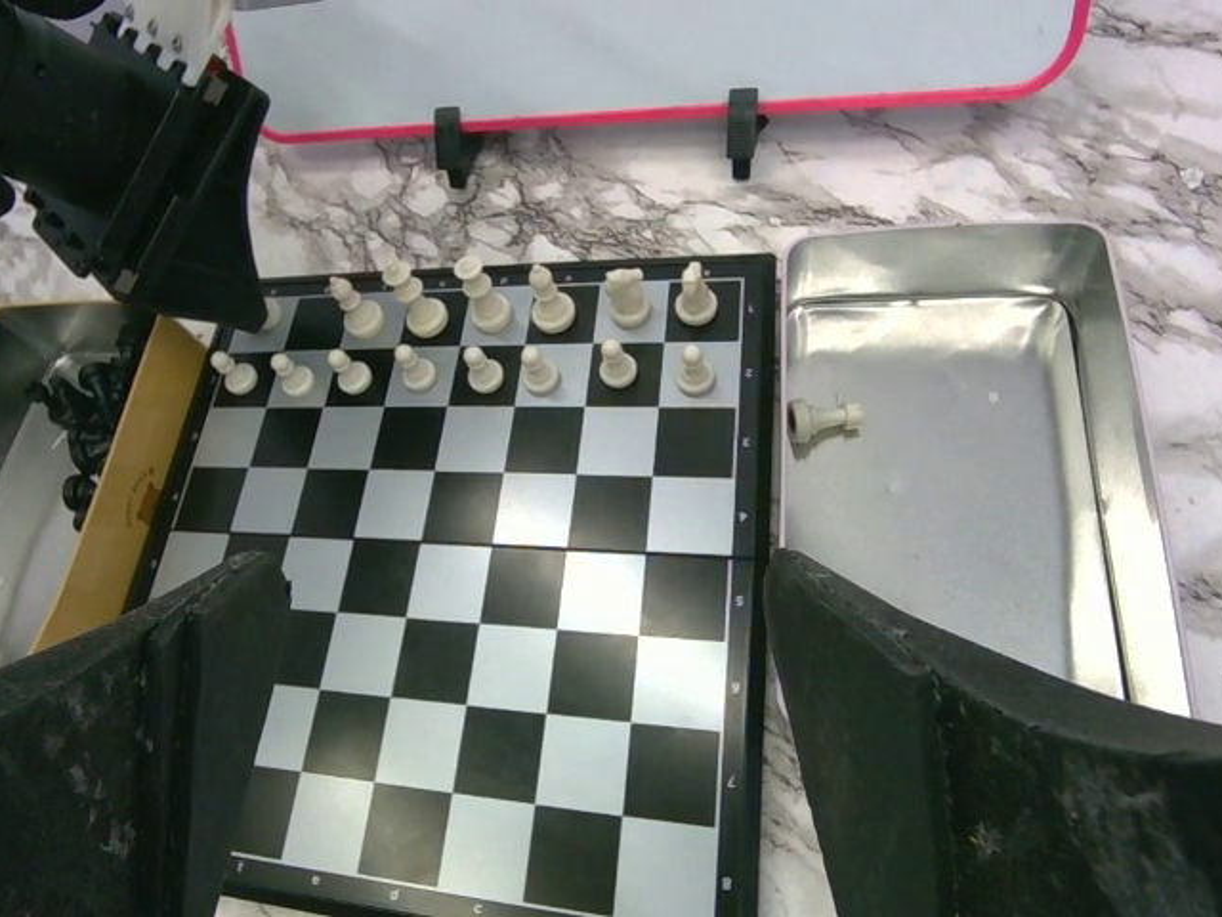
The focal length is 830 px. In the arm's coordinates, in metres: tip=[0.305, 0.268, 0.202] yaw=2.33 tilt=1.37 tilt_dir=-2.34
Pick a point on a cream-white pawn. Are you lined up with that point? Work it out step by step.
Cream-white pawn: pixel (352, 371)
Where the gripper would land if lowered straight down: (646, 735)
Gap right in the image ≈ -0.127 m
Gap up in the image ≈ 0.169 m
Image right, in the arm's axes = (cos(yaw), sin(yaw)) = (cos(2.33), sin(2.33)) = (-0.688, 0.725)
Image up, in the arm's axes = (-sin(yaw), cos(yaw)) = (-0.725, -0.688)
Move = gap right * image right + gap up * image up = -0.127 * (-0.688, 0.725) + 0.169 * (-0.725, -0.688) = (-0.035, -0.208) m
New position = tip + move = (0.305, 0.268) + (-0.035, -0.208) = (0.270, 0.060) m
Distance to move = sqrt((-0.035)^2 + (-0.208)^2) = 0.211 m
Lined up (within 0.02 m)? 0.211 >= 0.02, so no
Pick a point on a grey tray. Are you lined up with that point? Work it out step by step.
Grey tray: pixel (976, 505)
Where the gripper would land if lowered straight down: (646, 735)
Gap right in the image ≈ 0.129 m
Gap up in the image ≈ 0.080 m
Image right, in the arm's axes = (cos(yaw), sin(yaw)) = (cos(2.33), sin(2.33)) = (-0.688, 0.725)
Image up, in the arm's axes = (-sin(yaw), cos(yaw)) = (-0.725, -0.688)
Move = gap right * image right + gap up * image up = 0.129 * (-0.688, 0.725) + 0.080 * (-0.725, -0.688) = (-0.147, 0.038) m
New position = tip + move = (0.305, 0.268) + (-0.147, 0.038) = (0.158, 0.306) m
Distance to move = sqrt((-0.147)^2 + 0.038^2) = 0.152 m
Lined up (within 0.02 m)? 0.152 >= 0.02, so no
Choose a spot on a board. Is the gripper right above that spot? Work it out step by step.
Board: pixel (514, 533)
Where the gripper would land if lowered straight down: (646, 735)
Gap right in the image ≈ -0.050 m
Gap up in the image ≈ 0.081 m
Image right, in the arm's axes = (cos(yaw), sin(yaw)) = (cos(2.33), sin(2.33)) = (-0.688, 0.725)
Image up, in the arm's axes = (-sin(yaw), cos(yaw)) = (-0.725, -0.688)
Move = gap right * image right + gap up * image up = -0.050 * (-0.688, 0.725) + 0.081 * (-0.725, -0.688) = (-0.024, -0.092) m
New position = tip + move = (0.305, 0.268) + (-0.024, -0.092) = (0.281, 0.176) m
Distance to move = sqrt((-0.024)^2 + (-0.092)^2) = 0.095 m
Lined up (within 0.02 m)? 0.095 >= 0.02, so no
